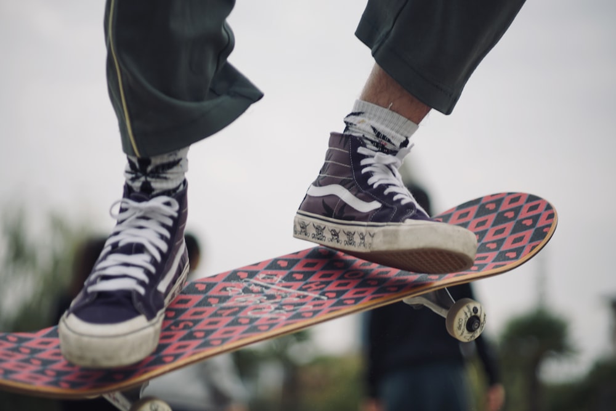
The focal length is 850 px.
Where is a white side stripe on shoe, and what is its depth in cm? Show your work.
Position in the image: (343, 197)
Opposite edges: (310, 186), (377, 207)
Apparent span = √((377 − 310)² + (207 − 186)²) = 70 px
Physical span ≈ 11.2 cm
Distance from the camera = focal length × physical span / apparent span = 850 × 11.2 / 70 = 136.0 cm
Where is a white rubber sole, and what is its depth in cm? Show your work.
Position in the image: (394, 242)
Opposite edges: (294, 228), (475, 253)
Apparent span = √((475 − 294)² + (253 − 228)²) = 183 px
Physical span ≈ 26.9 cm
Distance from the camera = focal length × physical span / apparent span = 850 × 26.9 / 183 = 124.9 cm
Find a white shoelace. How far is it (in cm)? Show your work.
Position in the image: (134, 232)
Opposite edges: (107, 290), (162, 195)
Apparent span = √((162 − 107)² + (290 − 195)²) = 110 px
Physical span ≈ 15.3 cm
Distance from the camera = focal length × physical span / apparent span = 850 × 15.3 / 110 = 118.2 cm
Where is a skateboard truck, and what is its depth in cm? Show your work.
Position in the image: (453, 313)
Opposite edges: (408, 297), (483, 328)
Apparent span = √((483 − 408)² + (328 − 297)²) = 81 px
Physical span ≈ 13.2 cm
Distance from the camera = focal length × physical span / apparent span = 850 × 13.2 / 81 = 138.5 cm
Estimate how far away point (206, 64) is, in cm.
120.5
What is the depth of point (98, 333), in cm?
105.7
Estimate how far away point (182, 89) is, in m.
1.18
